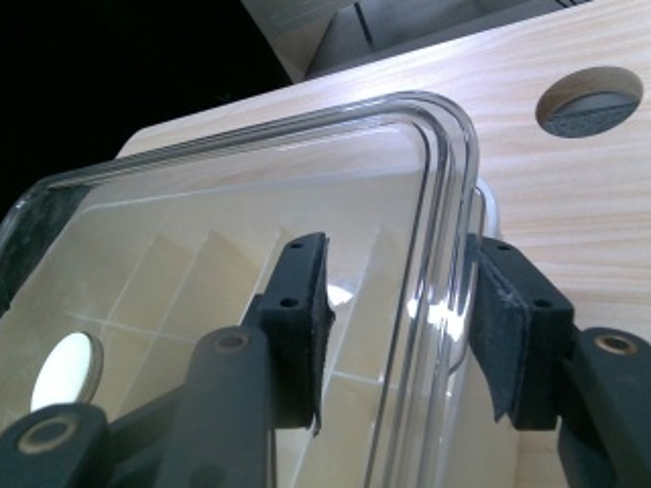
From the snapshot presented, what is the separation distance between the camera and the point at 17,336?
0.896 feet

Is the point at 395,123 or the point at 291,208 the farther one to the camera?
the point at 291,208

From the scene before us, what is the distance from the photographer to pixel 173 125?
528 mm

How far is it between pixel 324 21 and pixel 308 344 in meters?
2.120

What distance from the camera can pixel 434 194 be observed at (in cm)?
11.3

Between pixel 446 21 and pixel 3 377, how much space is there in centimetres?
162.1

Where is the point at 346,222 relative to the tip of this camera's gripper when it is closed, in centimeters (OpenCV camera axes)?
(-0.8, -1.5, 7.4)

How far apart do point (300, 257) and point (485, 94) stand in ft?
0.717

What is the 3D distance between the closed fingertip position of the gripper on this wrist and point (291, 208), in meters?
0.101

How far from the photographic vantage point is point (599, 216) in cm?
18.3

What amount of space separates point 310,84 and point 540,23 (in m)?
0.194

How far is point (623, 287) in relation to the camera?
0.535 feet

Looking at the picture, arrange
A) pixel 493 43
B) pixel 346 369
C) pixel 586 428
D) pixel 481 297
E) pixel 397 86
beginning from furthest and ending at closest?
1. pixel 397 86
2. pixel 493 43
3. pixel 346 369
4. pixel 481 297
5. pixel 586 428

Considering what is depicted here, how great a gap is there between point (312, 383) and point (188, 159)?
18.5cm

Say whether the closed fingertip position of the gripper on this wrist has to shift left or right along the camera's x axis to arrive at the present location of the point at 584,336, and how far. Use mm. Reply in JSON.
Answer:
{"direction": "right", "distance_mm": 25}

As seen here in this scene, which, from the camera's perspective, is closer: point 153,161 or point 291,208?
point 291,208

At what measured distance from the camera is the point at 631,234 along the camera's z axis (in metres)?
0.171

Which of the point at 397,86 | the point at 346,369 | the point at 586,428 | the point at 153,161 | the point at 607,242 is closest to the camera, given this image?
the point at 586,428

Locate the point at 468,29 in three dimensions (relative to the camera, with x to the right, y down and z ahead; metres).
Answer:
(0.467, -0.699, 1.401)

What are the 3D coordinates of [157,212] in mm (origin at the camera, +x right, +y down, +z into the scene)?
(-94, -18, 256)

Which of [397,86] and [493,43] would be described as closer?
[493,43]

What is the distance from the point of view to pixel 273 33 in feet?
5.549

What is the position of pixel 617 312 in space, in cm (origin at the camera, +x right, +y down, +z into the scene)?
(11.1, 2.6, 16.0)

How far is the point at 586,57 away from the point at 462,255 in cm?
20.6

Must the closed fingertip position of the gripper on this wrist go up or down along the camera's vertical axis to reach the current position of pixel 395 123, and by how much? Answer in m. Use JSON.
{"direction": "up", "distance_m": 0.049}

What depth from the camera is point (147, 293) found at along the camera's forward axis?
10.64 inches

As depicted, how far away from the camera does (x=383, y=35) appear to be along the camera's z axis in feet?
5.559
